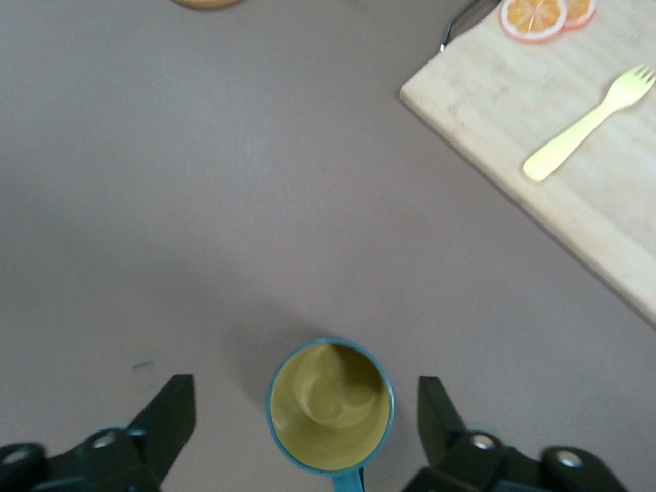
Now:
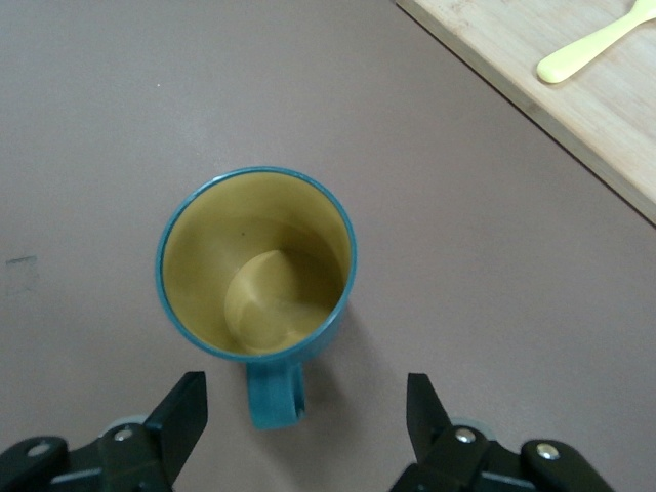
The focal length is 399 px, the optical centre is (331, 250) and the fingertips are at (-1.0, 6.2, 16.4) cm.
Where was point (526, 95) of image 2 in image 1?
[514, 191]
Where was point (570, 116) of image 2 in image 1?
[551, 209]
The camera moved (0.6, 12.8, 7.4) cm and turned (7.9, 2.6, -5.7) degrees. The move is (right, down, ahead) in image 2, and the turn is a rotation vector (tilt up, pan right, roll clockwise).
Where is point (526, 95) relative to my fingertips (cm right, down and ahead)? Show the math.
Same point in image 1: (514, 191)
Lens distortion: small
Corrected for the turn = (514, 191) rotated by (-7.9, -2.6, 5.7) degrees = (493, 264)
Disparity in y = 264 − 95 = 169 px
Pixels from centre = 264 − 250 = 14 px
Depth = (focal length × move down − pixels from centre × move ahead) ÷ disparity = (399 × 12.8 − 14 × 7.4) ÷ 169 = (5107.2 − 103.6) ÷ 169 = 5003.6 ÷ 169 = 29.6 cm
Right of the camera ≈ 14.6 cm
Down from the camera ≈ -11.6 cm
Offset = (right, down, depth) − fingertips = (14.6, -11.6, 29.6) − (-1.0, 6.2, 16.4) = (15.6, -17.8, 13.2) cm
If I closed now, would that point be between the fingertips? no
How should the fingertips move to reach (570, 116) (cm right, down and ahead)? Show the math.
Same point in image 1: (551, 209)
Lens distortion: small
Corrected for the turn = (551, 209) rotated by (-7.9, -2.6, 5.7) degrees = (528, 285)
Disparity in y = 285 − 116 = 169 px
Pixels from centre = 285 − 250 = 35 px
Depth = (focal length × move down − pixels from centre × move ahead) ÷ disparity = (399 × 12.8 − 35 × 7.4) ÷ 169 = (5107.2 − 259) ÷ 169 = 4848.2 ÷ 169 = 28.7 cm
Right of the camera ≈ 17.4 cm
Down from the camera ≈ -9.8 cm
Offset = (right, down, depth) − fingertips = (17.4, -9.8, 28.7) − (-1.0, 6.2, 16.4) = (18.4, -16.0, 12.3) cm
If I closed now, would that point be between the fingertips? no
